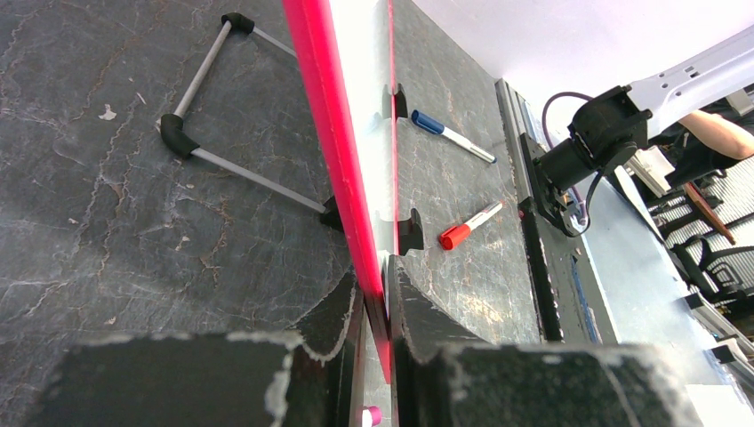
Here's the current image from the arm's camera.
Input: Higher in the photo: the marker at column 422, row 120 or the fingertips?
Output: The marker at column 422, row 120
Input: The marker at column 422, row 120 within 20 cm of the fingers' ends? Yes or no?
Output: No
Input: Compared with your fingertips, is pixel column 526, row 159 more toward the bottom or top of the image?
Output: Top
